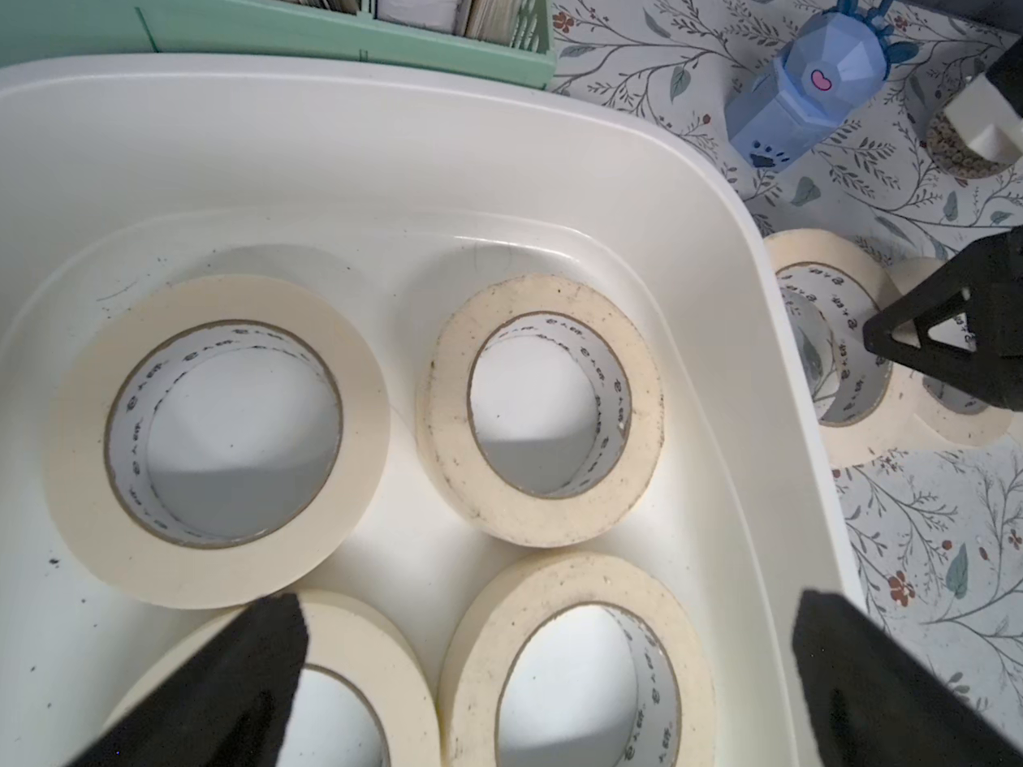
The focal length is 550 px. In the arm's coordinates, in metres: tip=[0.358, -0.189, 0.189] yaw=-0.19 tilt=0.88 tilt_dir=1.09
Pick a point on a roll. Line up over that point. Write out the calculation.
Roll: at (546, 308)
Spot straight below the gripper: (419, 568)
Offset right in the picture ≈ 0.047 m
Offset up in the picture ≈ 0.109 m
Picture right, in the arm's axes = (cos(yaw), sin(yaw)) = (cos(-0.19), sin(-0.19)) = (0.982, -0.189)
Picture up, in the arm's axes = (-sin(yaw), cos(yaw)) = (0.189, 0.982)
Move = offset right × picture right + offset up × picture up = 0.047 × (0.982, -0.189) + 0.109 × (0.189, 0.982) = (0.067, 0.098) m
Target = tip + move = (0.358, -0.189) + (0.067, 0.098) = (0.425, -0.091) m
Distance to move = √(0.067² + 0.098²) = 0.119 m
Lined up to begin with (within 0.02 m)? 0.119 ≥ 0.02, so no
